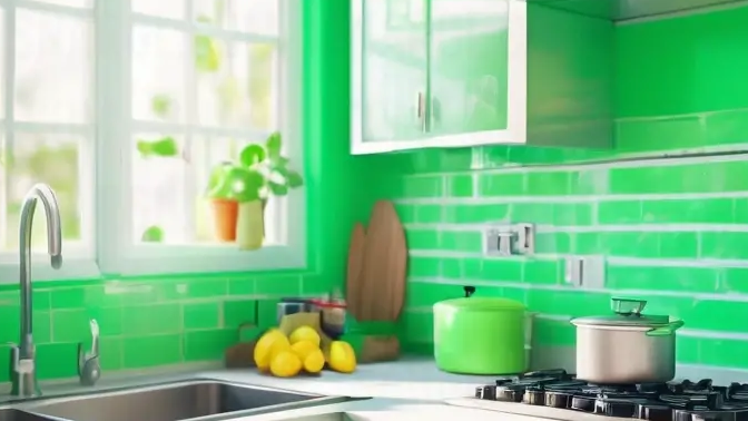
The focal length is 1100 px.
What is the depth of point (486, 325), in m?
2.771
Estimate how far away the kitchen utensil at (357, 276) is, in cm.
334.4
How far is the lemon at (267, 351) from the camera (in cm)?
288.1
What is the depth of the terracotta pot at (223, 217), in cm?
304.3
